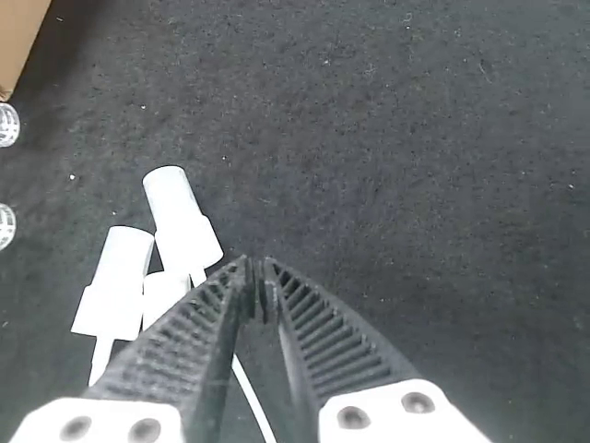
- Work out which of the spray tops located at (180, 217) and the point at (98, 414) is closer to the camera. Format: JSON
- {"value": "point at (98, 414)"}
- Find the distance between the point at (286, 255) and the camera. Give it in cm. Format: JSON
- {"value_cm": 16.7}
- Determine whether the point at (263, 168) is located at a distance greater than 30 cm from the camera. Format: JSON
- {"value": false}
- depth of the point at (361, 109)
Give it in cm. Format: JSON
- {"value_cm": 18.8}
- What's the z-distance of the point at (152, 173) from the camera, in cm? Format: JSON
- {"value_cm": 16.3}
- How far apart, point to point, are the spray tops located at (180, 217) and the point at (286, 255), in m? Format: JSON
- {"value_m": 0.044}
